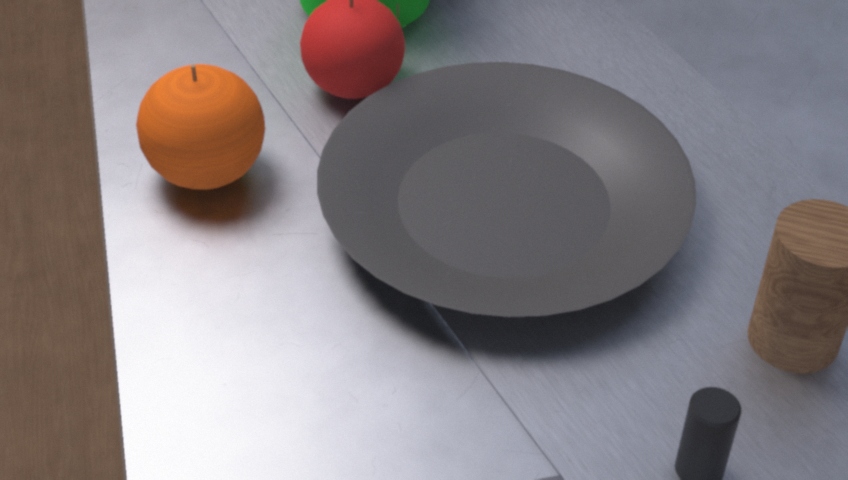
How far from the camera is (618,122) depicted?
821mm

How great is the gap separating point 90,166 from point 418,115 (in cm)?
136.3

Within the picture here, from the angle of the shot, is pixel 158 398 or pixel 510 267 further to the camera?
pixel 510 267

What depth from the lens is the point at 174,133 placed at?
755 millimetres

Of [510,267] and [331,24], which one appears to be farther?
[331,24]

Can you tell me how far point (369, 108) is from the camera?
820mm

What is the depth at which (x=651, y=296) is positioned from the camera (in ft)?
2.432

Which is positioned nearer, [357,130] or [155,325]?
[155,325]

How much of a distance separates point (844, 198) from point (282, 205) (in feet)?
1.088

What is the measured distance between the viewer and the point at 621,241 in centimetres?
75.9

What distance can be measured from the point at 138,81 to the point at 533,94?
0.254 metres

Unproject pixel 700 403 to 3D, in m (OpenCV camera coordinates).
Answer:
(0.127, 0.075, 0.624)

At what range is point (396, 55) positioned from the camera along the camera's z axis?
2.736ft

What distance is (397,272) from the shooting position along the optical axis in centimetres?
72.7

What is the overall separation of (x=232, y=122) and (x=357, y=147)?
0.263ft

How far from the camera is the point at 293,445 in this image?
669 mm

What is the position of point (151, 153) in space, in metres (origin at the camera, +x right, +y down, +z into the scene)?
(-0.154, -0.049, 0.768)

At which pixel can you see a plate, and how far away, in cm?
[506, 189], 79.6 cm
